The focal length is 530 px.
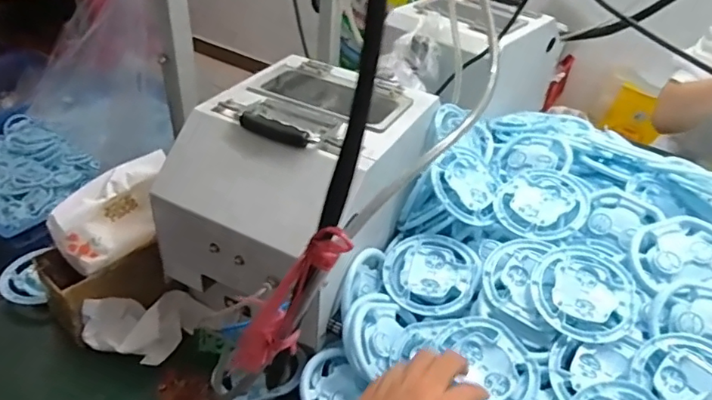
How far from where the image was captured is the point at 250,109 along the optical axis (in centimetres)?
58.6

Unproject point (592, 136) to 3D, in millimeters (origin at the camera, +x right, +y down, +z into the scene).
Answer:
(385, -104, 865)

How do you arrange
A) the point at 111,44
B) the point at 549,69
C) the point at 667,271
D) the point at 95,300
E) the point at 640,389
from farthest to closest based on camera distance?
the point at 549,69, the point at 111,44, the point at 95,300, the point at 667,271, the point at 640,389

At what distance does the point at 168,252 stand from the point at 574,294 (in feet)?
1.49

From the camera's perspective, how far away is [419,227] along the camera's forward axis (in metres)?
0.66

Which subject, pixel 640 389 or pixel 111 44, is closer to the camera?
pixel 640 389

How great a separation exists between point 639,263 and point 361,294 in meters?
0.30

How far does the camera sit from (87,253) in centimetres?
58.1

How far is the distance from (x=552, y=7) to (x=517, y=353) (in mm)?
1796

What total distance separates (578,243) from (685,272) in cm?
10.8

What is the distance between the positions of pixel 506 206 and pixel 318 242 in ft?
1.22

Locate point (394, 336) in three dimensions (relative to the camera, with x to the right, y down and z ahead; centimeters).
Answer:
(3.9, 14.0, 54.5)

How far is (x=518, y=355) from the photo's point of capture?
522 mm

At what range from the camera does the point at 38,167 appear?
1.49 metres

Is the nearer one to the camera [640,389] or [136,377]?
[640,389]

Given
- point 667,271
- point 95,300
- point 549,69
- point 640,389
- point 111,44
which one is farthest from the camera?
point 549,69

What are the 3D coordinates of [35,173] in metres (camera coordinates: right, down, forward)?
(-0.884, -0.072, 1.469)

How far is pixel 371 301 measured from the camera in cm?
57.1

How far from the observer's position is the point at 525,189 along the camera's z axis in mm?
645

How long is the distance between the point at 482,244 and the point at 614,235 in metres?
0.15

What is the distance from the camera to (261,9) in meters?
0.98

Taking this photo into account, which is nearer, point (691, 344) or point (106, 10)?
point (691, 344)

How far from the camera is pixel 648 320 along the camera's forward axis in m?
0.53
